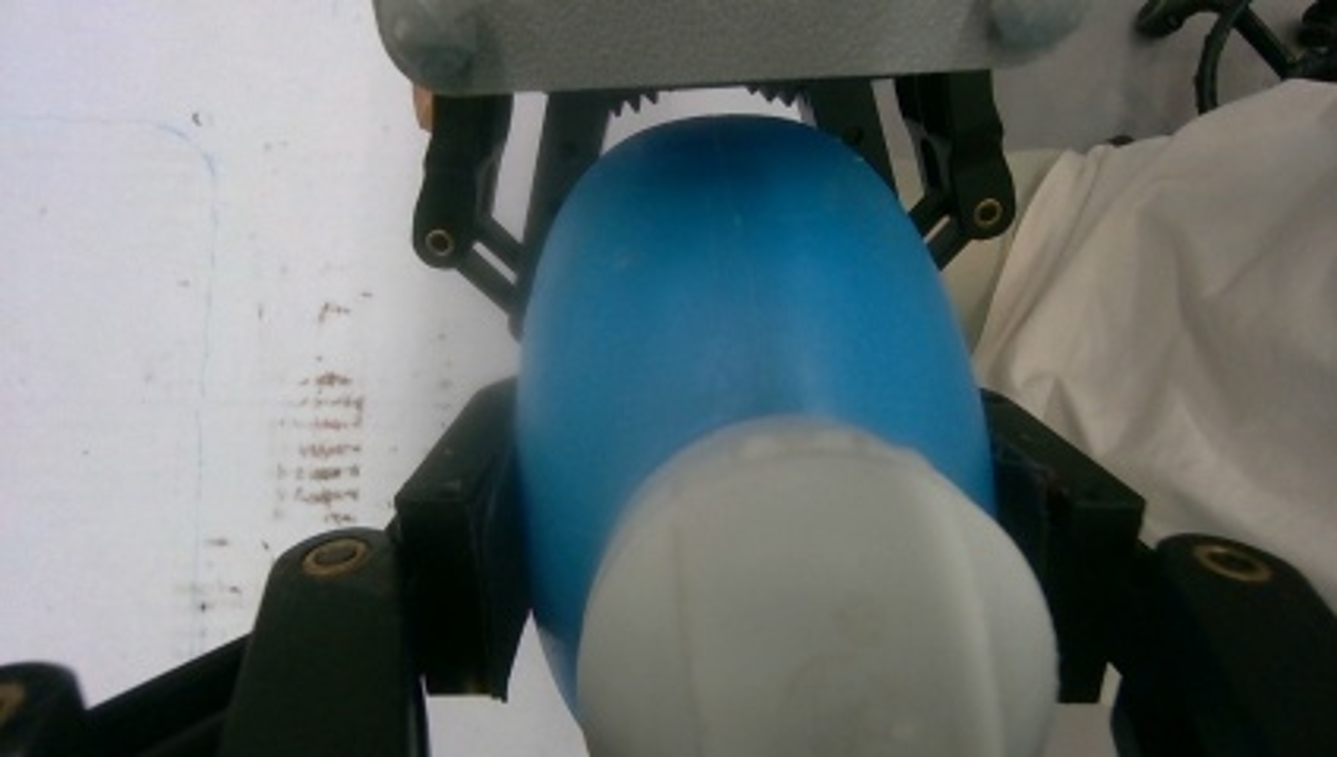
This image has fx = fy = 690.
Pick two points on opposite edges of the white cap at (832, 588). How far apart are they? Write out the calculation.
Physical size ~ 3.7 cm
Opposite edges: (594, 588), (1035, 588)
Size in pixels = 1035 - 594 = 441 px
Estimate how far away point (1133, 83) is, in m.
1.024
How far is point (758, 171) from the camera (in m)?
0.085
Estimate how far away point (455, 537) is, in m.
0.072
